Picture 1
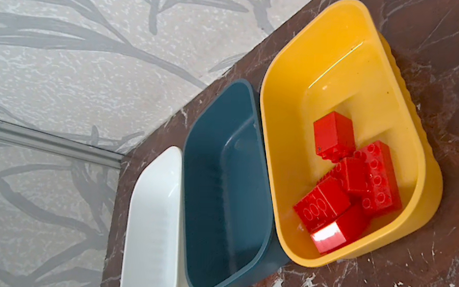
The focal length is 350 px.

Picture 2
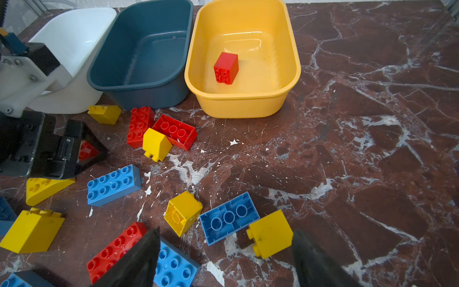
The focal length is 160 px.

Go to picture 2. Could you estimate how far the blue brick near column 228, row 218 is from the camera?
192 millimeters
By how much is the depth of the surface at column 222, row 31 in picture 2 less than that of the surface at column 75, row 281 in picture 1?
547 millimeters
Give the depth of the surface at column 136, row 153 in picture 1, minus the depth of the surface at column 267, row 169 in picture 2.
678 millimeters
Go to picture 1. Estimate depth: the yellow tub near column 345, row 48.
406 millimeters
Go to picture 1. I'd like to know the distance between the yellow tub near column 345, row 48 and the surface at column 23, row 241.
794 millimeters
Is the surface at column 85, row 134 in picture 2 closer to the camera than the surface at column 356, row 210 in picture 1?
yes
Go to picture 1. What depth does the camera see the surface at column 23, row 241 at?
884 millimeters
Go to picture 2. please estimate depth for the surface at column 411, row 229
183 millimeters
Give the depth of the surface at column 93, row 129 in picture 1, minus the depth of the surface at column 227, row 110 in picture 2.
689 millimeters
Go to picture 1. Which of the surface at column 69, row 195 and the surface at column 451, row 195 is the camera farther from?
the surface at column 69, row 195
